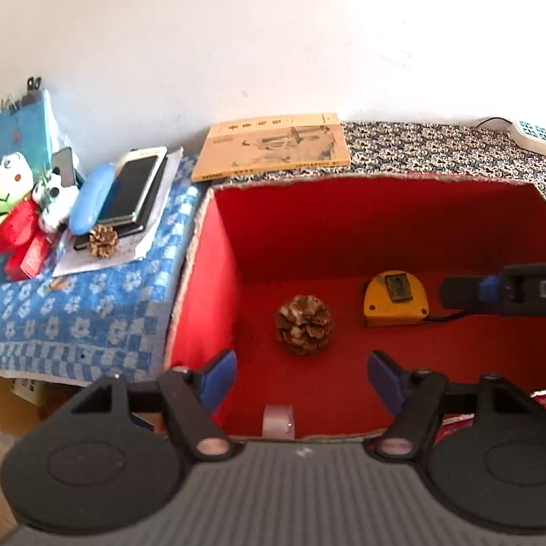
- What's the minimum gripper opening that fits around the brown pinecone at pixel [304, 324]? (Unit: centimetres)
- Best guess: 4.5 centimetres.
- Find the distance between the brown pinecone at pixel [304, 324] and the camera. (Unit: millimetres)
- I'd say 252 millimetres.
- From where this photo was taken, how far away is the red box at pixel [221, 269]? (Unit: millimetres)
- Roughly 250 millimetres.
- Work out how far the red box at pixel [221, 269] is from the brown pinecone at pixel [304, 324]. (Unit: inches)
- Approximately 3.2 inches.
